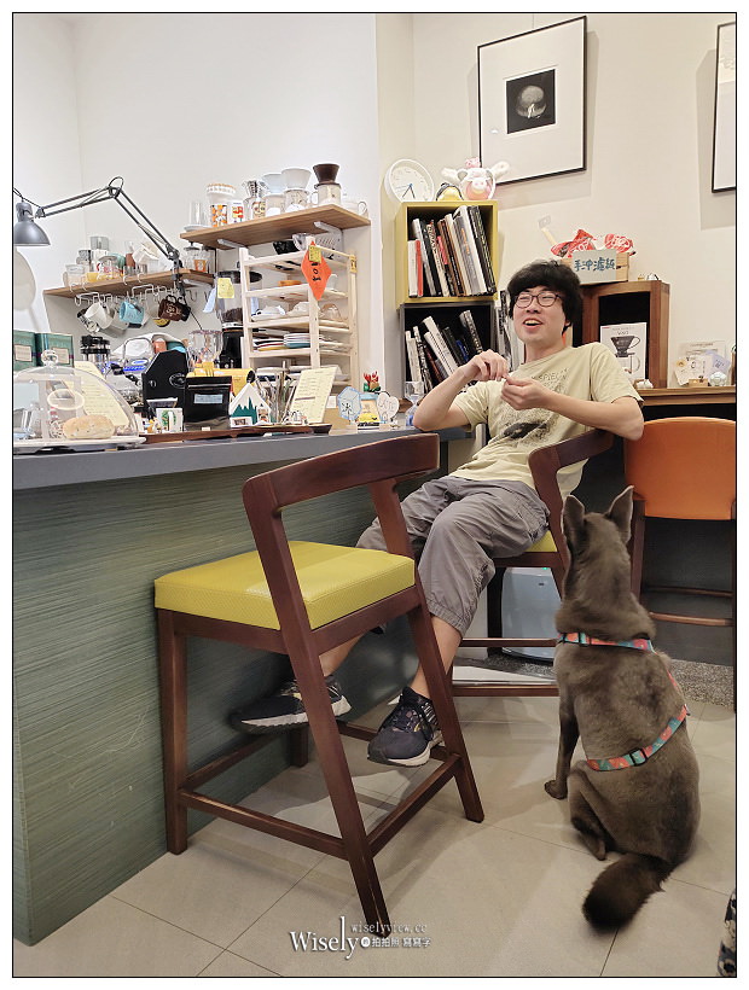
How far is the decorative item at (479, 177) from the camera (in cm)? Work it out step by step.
Edge pixels: (441, 172), (505, 175)
Actual size ≈ 24.2 cm
Size in the image = √((505 − 441)² + (175 − 172)²) = 64 px
Focal length ≈ 750 px
Distance = focal length × actual size ÷ size in the image = 750 × 24.2 ÷ 64 = 283.6 cm
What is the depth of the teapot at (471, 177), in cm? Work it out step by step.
Edge pixels: (442, 169), (507, 173)
Actual size ≈ 24.6 cm
Size in the image = √((507 − 442)² + (173 − 169)²) = 65 px
Distance = focal length × actual size ÷ size in the image = 750 × 24.6 ÷ 65 = 283.8 cm
